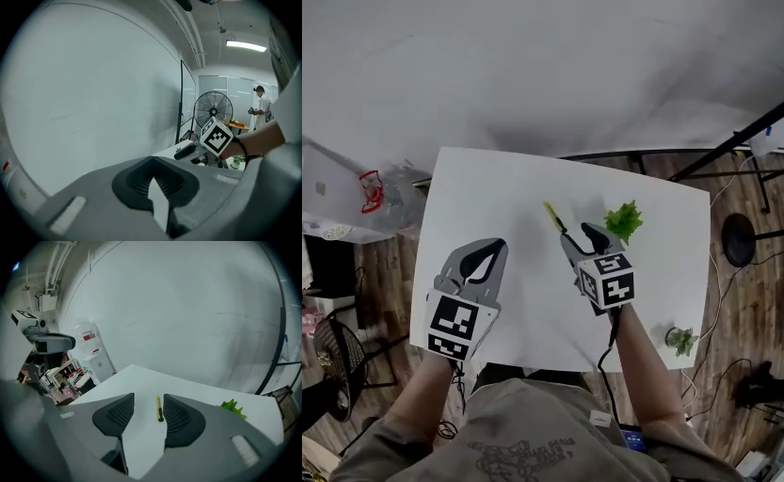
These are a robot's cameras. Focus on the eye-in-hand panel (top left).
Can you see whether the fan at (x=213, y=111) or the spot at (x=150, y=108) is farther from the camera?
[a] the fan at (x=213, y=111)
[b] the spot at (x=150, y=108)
[a]
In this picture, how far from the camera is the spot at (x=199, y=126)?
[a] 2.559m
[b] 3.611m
[a]
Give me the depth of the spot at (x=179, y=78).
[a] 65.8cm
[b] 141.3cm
[b]
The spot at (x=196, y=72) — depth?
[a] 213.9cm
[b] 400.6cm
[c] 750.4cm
[a]
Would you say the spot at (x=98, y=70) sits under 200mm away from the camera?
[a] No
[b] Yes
[a]
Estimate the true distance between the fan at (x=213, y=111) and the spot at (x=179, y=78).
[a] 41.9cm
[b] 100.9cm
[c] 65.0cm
[b]
